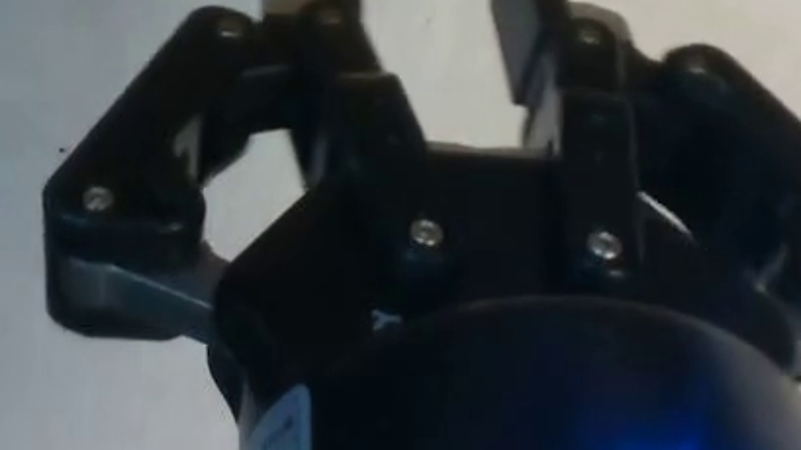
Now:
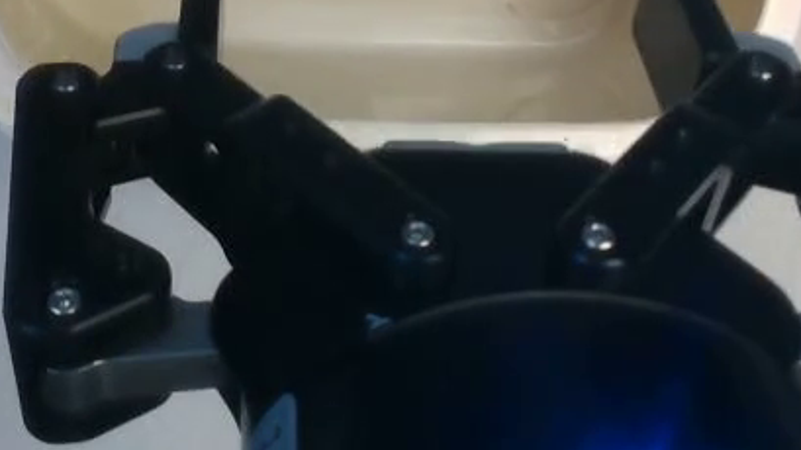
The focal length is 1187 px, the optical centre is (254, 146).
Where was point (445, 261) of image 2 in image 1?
on the gripper
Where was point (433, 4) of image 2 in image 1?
out of view
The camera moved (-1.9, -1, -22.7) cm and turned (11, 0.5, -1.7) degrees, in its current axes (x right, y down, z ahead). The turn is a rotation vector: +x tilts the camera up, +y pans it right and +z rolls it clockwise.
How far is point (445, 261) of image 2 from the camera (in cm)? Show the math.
In image 1: it moves with the camera, so can't triangulate
Depth ≈ 13.1 cm
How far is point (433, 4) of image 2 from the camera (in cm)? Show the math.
In image 1: out of view, so can't triangulate
Depth ≈ 60.5 cm
